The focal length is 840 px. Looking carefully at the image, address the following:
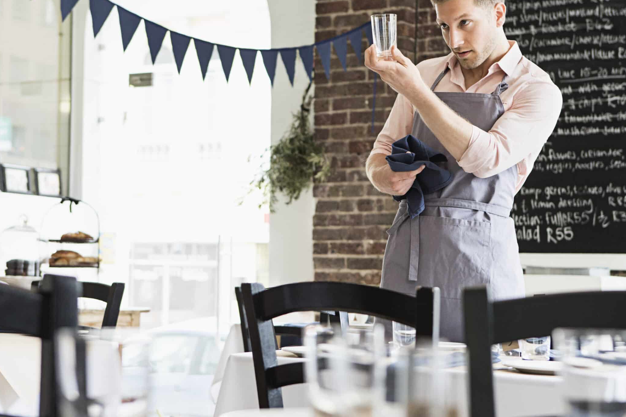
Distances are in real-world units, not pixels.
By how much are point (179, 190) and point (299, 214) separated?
12.8ft

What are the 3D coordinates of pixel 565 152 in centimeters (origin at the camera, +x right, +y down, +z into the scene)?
(117, -26, 383)

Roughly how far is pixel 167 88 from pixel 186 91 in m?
0.20

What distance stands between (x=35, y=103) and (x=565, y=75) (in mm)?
3251

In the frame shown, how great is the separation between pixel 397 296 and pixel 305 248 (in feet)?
10.3

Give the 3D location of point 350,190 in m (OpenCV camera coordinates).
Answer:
(0.19, -0.09, 4.22)

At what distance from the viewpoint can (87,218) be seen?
18.1 ft

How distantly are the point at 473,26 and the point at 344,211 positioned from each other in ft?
7.47

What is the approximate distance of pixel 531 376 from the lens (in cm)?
158

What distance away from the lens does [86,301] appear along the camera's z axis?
5076 mm

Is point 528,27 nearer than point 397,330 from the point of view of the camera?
No

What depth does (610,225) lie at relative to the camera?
3.72 meters

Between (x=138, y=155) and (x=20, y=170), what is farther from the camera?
(x=138, y=155)

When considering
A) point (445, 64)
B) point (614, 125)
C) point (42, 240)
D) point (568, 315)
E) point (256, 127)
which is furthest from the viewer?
point (256, 127)

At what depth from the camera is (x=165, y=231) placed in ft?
26.6

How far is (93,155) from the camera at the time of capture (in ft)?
17.8

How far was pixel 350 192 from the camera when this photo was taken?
421 cm

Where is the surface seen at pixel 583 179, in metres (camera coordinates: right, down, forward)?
(1.24, -0.13, 3.79)

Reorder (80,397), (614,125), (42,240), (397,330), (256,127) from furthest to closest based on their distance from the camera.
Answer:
(256,127)
(42,240)
(614,125)
(397,330)
(80,397)

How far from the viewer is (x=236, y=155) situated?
7.79m

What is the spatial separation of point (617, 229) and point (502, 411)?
238 cm

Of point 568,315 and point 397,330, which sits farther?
point 397,330

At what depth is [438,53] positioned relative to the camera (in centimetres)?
408
